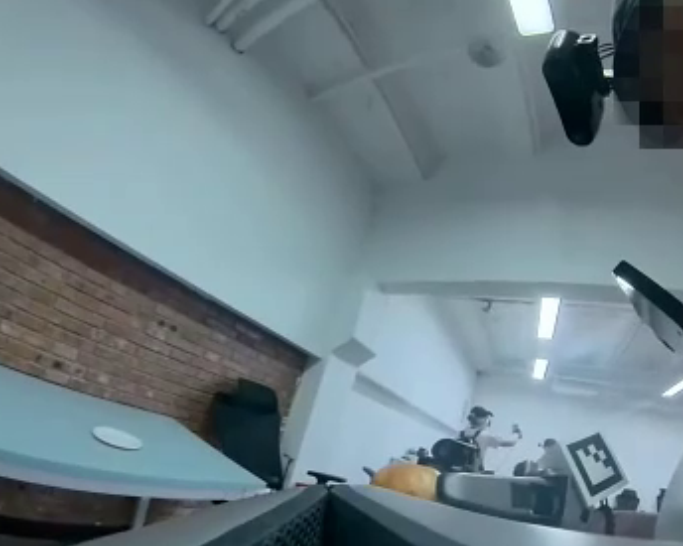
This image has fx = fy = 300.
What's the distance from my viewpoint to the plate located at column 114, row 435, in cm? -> 66.6 cm.
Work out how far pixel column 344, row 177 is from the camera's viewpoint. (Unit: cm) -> 249.9 cm.
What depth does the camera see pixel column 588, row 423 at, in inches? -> 174.3 in.
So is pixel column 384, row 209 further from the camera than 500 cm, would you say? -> Nope.
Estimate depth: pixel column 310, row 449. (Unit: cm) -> 188.1 cm.
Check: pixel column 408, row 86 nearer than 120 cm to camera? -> Nope.
